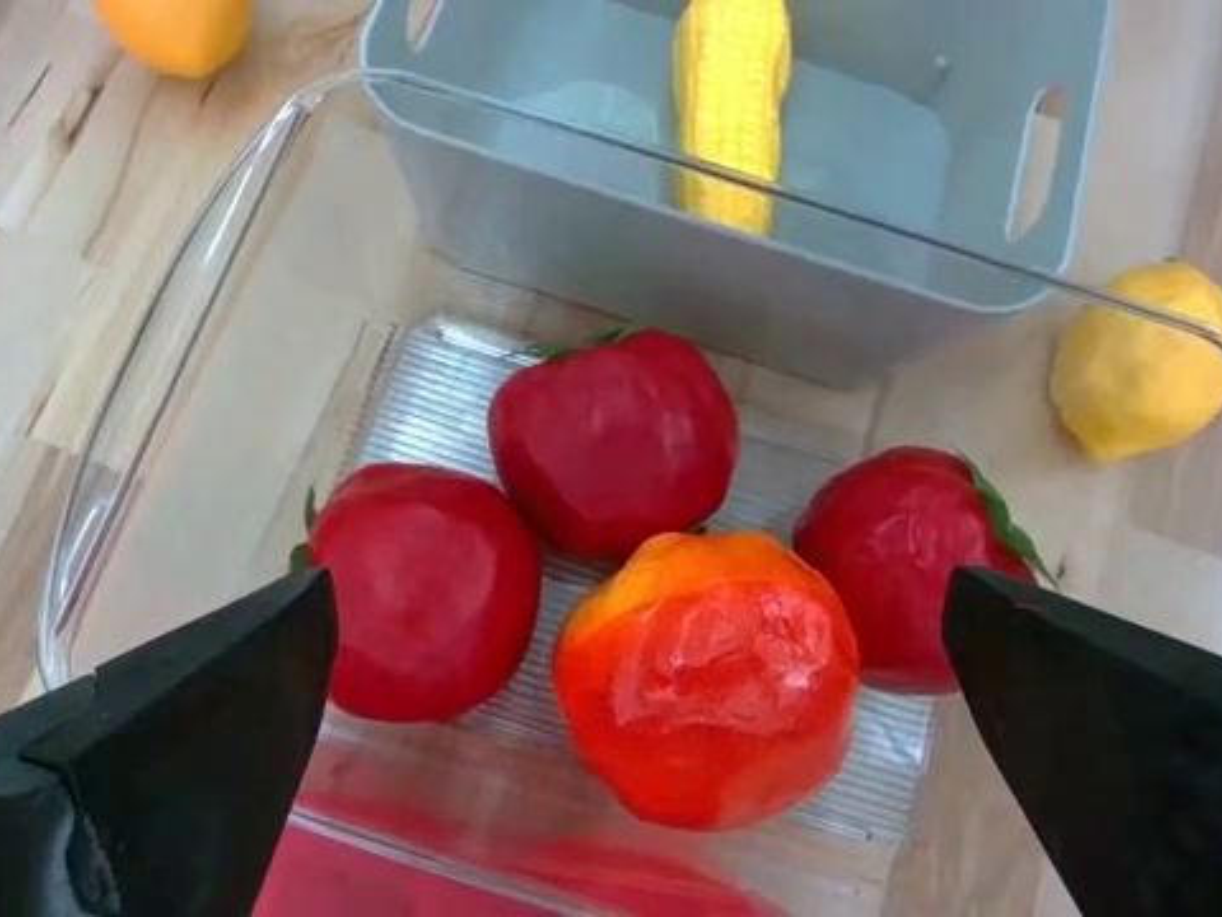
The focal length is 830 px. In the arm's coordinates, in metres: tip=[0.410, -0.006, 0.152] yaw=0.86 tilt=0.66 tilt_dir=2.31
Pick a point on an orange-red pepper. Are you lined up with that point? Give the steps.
Orange-red pepper: pixel (711, 673)
Spot straight below the gripper: (576, 662)
Error right in the image ≈ 0.029 m
Error up in the image ≈ -0.003 m
Image right, in the arm's axes = (cos(yaw), sin(yaw)) = (cos(0.86), sin(0.86)) = (0.652, 0.758)
Image up, in the arm's axes = (-sin(yaw), cos(yaw)) = (-0.758, 0.652)
Move = error right · image right + error up · image up = 0.029 · (0.652, 0.758) + (-0.003) · (-0.758, 0.652) = (0.021, 0.020) m
Target = tip + move = (0.410, -0.006) + (0.021, 0.020) = (0.431, 0.014) m
Distance to move = √(0.021² + 0.020²) = 0.029 m
Lined up (within 0.02 m)? 0.029 ≥ 0.02, so no
